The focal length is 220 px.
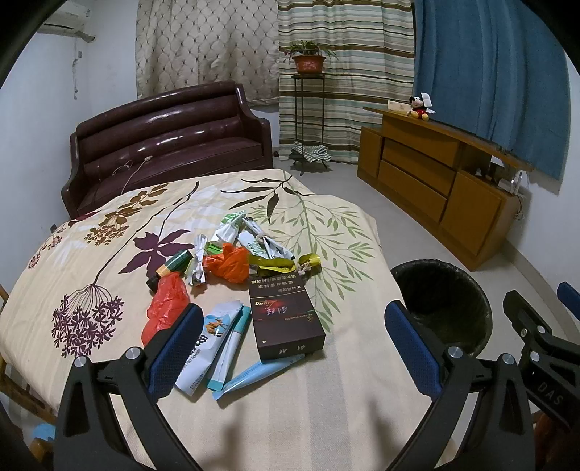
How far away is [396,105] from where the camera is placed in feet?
4.282

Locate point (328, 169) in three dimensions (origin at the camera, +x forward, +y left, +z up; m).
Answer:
(2.126, -0.348, 0.740)

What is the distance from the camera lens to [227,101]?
1881 mm

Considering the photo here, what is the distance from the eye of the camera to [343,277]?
0.251m

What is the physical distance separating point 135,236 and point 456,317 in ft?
2.179

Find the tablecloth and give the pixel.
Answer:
(91,254)

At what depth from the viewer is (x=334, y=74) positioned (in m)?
1.701

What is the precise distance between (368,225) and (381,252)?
0.071 m

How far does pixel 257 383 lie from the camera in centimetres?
15.9

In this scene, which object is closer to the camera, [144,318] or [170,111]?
[144,318]

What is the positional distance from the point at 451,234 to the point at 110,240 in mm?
1522

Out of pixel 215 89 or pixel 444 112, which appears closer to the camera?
pixel 444 112

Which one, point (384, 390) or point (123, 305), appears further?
point (123, 305)

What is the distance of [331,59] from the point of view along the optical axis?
1.606 meters

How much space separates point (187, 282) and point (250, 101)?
2436mm

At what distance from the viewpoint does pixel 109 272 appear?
0.825ft

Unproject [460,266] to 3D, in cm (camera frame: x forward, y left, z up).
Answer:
(103.8, -98.3, -13.4)

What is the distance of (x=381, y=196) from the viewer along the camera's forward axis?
1680mm
